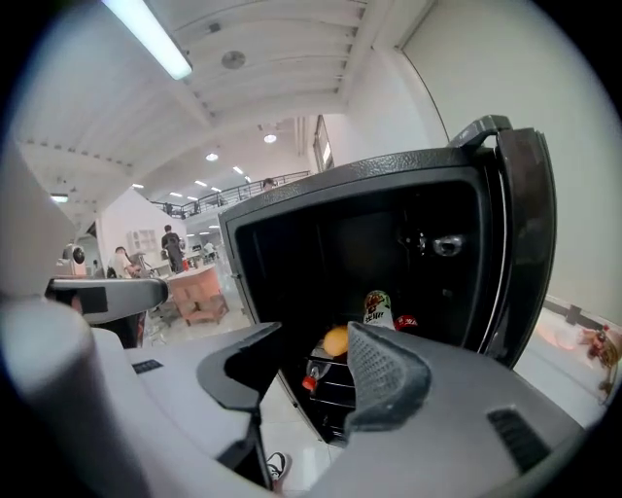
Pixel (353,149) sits two thousand fourteen millimetres from the camera.
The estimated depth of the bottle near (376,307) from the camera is three hundred seventy-five millimetres.
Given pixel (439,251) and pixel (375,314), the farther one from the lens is pixel (375,314).
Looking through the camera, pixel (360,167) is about one hundred thirty-nine millimetres away.
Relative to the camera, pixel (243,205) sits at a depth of two hundred nine millimetres.
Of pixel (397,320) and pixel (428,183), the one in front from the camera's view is pixel (428,183).
